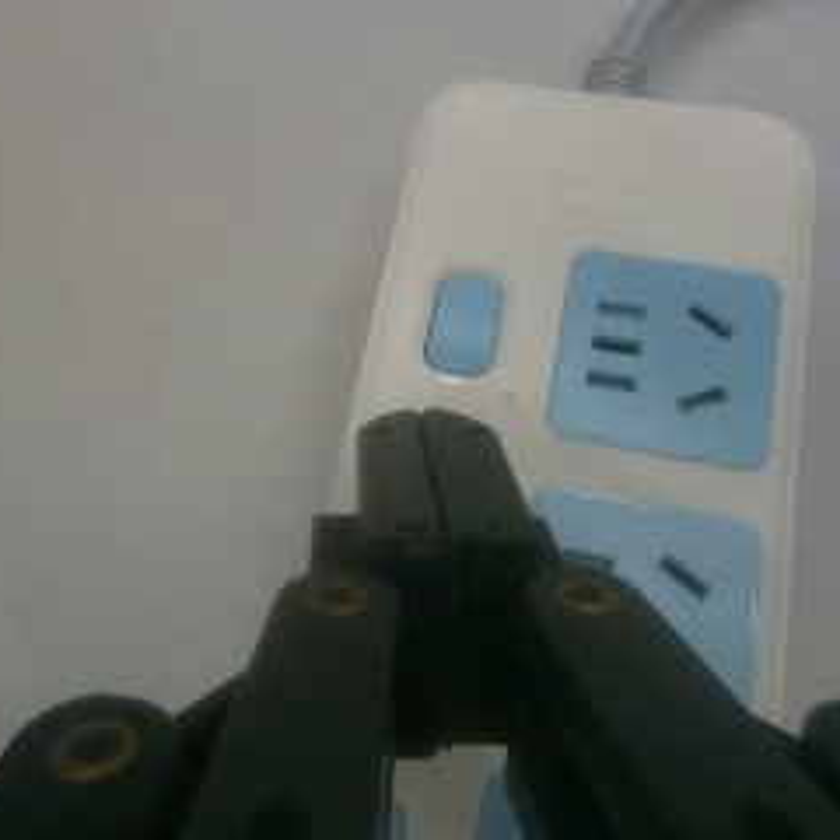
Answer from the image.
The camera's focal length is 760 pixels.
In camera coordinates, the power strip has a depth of 5.0 inches.
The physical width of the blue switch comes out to 0.4 inches.
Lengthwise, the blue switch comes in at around 0.7 inches.
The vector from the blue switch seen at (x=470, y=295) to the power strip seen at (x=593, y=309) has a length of 0.8 inches.
